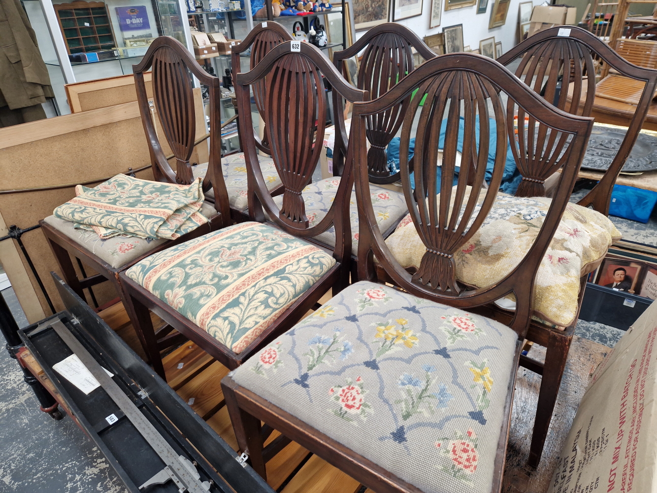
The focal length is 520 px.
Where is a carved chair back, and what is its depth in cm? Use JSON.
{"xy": [465, 213], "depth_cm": 103.0}
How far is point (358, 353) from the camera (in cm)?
98.2
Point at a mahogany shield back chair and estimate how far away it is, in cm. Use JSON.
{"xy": [257, 252], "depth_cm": 129.6}
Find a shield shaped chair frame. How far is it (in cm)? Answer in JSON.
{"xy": [181, 149], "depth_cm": 164.8}
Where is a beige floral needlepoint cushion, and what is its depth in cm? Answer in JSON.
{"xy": [513, 246], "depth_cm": 112.0}
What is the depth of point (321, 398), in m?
0.93
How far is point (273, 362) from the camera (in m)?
1.00
